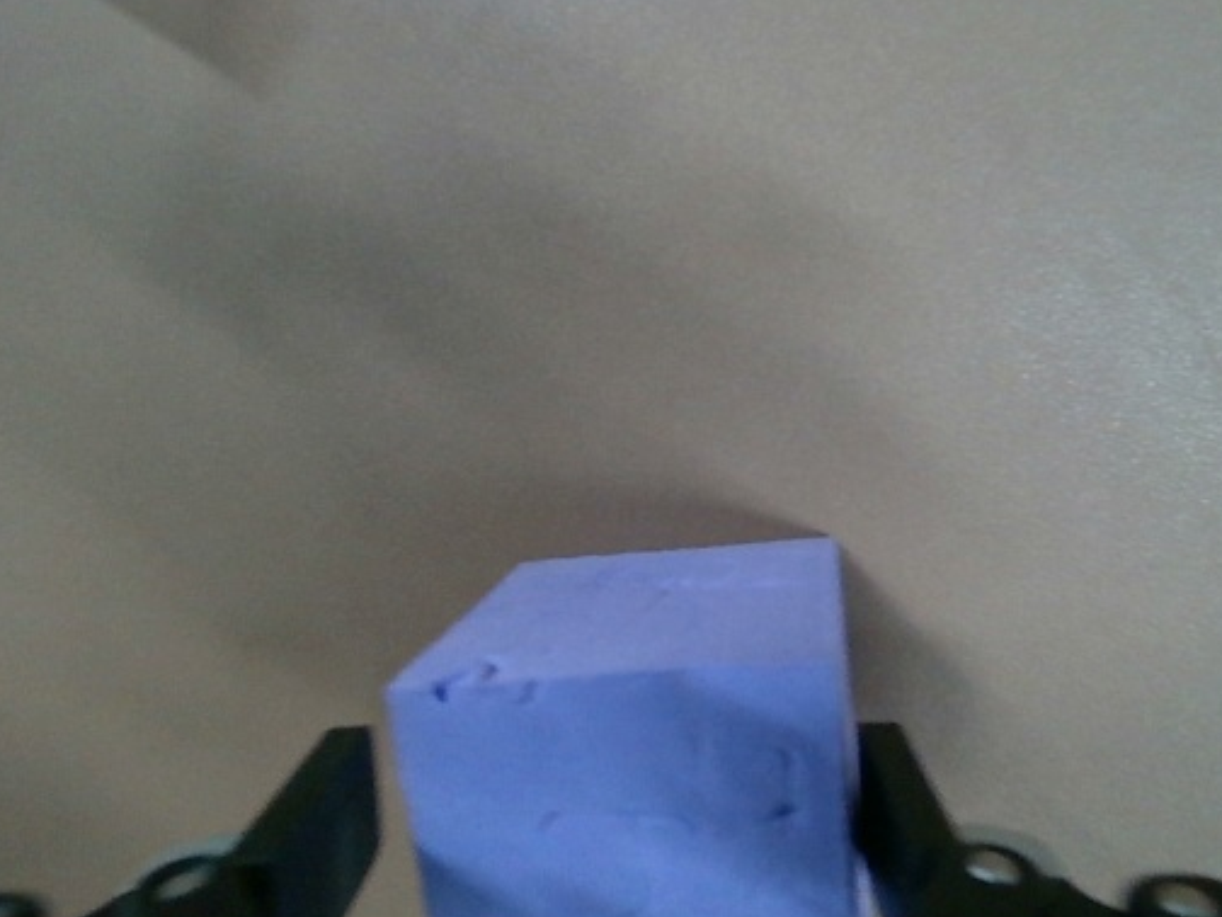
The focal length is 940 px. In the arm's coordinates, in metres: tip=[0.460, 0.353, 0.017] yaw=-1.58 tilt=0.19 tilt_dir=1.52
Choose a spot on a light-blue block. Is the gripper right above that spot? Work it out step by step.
Light-blue block: pixel (629, 755)
Going straight down, the gripper lands at: (618, 748)
Error right in the picture ≈ 0.013 m
Error up in the picture ≈ 0.021 m
Picture right, in the arm's axes = (cos(yaw), sin(yaw)) = (cos(-1.58), sin(-1.58)) = (-0.009, -1.000)
Picture up, in the arm's axes = (-sin(yaw), cos(yaw)) = (1.000, -0.009)
Move = error right * picture right + error up * picture up = 0.013 * (-0.009, -1.000) + 0.021 * (1.000, -0.009) = (0.021, -0.013) m
Goal = tip + move = (0.460, 0.353) + (0.021, -0.013) = (0.481, 0.340) m
Length of the move = sqrt(0.021^2 + (-0.013)^2) = 0.025 m
Lined up (within 0.02 m)? 0.025 >= 0.02, so no
